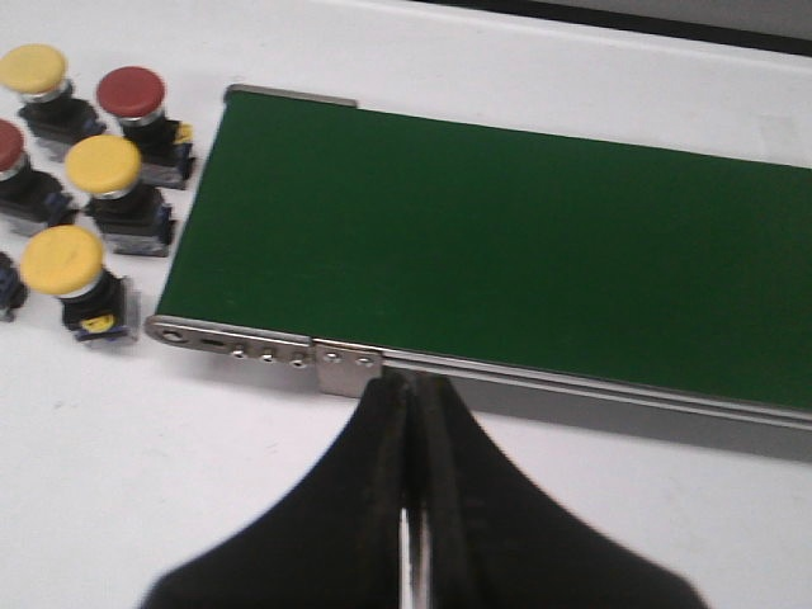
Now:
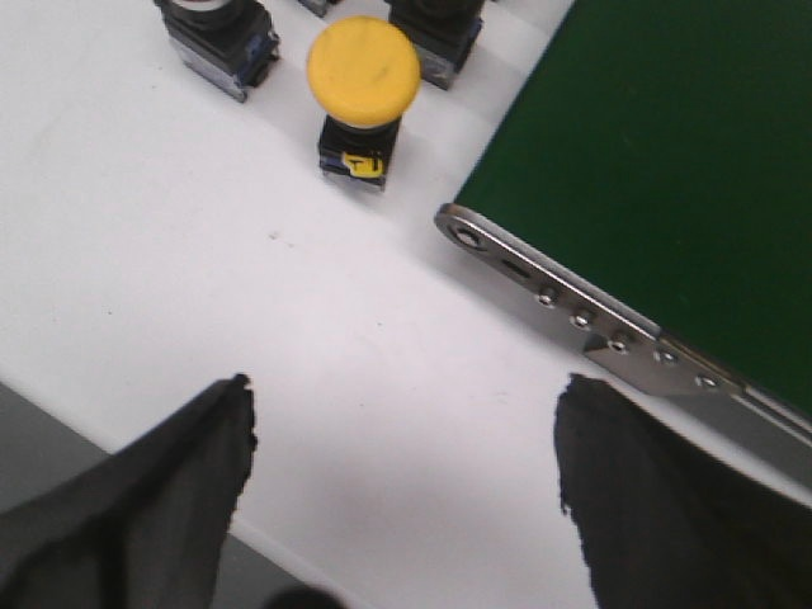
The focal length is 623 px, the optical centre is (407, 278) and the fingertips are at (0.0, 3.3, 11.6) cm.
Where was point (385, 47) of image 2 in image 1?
[70, 240]
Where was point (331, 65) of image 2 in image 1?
[36, 264]
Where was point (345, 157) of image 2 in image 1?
[84, 323]
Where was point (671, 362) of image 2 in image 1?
[336, 358]
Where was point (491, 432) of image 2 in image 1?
[272, 476]
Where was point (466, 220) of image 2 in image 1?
[162, 322]
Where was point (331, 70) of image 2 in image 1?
[36, 267]
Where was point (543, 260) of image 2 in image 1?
[218, 326]
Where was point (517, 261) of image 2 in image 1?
[208, 336]
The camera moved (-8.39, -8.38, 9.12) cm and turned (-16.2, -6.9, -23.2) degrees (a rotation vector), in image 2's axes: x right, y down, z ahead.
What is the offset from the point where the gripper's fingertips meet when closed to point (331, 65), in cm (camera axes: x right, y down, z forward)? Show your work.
Same point in image 1: (36, 264)
Lens distortion: small
Corrected for the turn = (36, 264) rotated by (16.2, 6.9, 23.2) degrees = (176, -44)
Parallax in x = 176 − 331 = -155 px
Pixels from centre = 176 − 407 = -231 px
Depth = (focal length × move right − pixels from centre × move ahead) ÷ parallax = (623 × (-8.39) − (-231) × 9.12) ÷ (-155) = (-5226.97 − (-2106.72)) ÷ (-155) = -3120.25 ÷ (-155) = 20.1 cm
Right of the camera = (x − centre x) × depth ÷ focal length = (331 − 407) × 20.1 ÷ 623 = -2.5 cm
Down from the camera = (y − centre y) × depth ÷ focal length = (65 − 278) × 20.1 ÷ 623 = -6.9 cm
Offset = (right, down, depth) − fingertips = (-2.5, -6.9, 20.1) − (0.0, 3.3, 11.6) = (-2.5, -10.2, 8.5) cm
If I closed now, would that point be between the fingertips? no
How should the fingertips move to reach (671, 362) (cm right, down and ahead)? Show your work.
Same point in image 1: (336, 358)
Lens distortion: small
Corrected for the turn = (336, 358) rotated by (16.2, 6.9, 23.2) degrees = (419, 166)
Parallax in x = 419 − 671 = -252 px
Pixels from centre = 419 − 407 = 12 px
Depth = (focal length × move right − pixels from centre × move ahead) ÷ parallax = (623 × (-8.39) − 12 × 9.12) ÷ (-252) = (-5226.97 − 109.44) ÷ (-252) = -5336.41 ÷ (-252) = 21.2 cm
Right of the camera = (x − centre x) × depth ÷ focal length = (671 − 407) × 21.2 ÷ 623 = 9.0 cm
Down from the camera = (y − centre y) × depth ÷ focal length = (362 − 278) × 21.2 ÷ 623 = 2.9 cm
Offset = (right, down, depth) − fingertips = (9.0, 2.9, 21.2) − (0.0, 3.3, 11.6) = (9.0, -0.4, 9.6) cm
If I closed now, would that point be between the fingertips? no
